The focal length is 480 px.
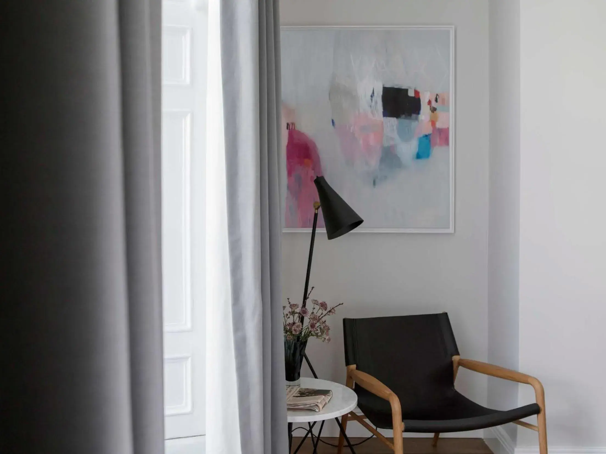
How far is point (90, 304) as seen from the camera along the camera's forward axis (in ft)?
0.95

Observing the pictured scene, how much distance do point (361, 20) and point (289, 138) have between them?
0.80 meters

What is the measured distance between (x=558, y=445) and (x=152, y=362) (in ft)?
8.59

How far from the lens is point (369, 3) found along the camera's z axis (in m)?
2.77

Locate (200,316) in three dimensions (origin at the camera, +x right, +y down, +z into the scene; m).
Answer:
(-0.48, 0.42, 2.25)

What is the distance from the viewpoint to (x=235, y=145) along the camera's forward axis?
130 centimetres

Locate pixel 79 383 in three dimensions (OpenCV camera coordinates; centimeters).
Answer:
(-13, 9, 28)

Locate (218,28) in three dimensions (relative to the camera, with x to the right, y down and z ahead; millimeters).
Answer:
(-265, -623, 1496)

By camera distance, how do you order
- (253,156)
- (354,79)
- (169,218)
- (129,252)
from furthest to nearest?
(354,79) → (169,218) → (253,156) → (129,252)

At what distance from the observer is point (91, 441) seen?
289 millimetres

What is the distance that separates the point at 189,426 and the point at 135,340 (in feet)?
6.76

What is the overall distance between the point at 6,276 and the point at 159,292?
19cm

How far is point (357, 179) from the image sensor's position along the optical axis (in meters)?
2.76

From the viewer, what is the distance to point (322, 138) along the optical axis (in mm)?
2754

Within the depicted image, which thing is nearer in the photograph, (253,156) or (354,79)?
(253,156)

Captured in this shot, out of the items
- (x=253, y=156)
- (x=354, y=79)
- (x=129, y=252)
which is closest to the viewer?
(x=129, y=252)

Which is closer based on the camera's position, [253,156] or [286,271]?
[253,156]

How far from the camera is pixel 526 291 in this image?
2.38m

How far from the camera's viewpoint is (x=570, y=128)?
2389 mm

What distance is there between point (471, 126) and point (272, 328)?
73.5 inches

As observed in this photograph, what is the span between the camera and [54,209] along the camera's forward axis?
264 millimetres

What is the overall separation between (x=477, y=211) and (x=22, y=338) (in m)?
2.81

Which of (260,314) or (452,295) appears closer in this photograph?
(260,314)
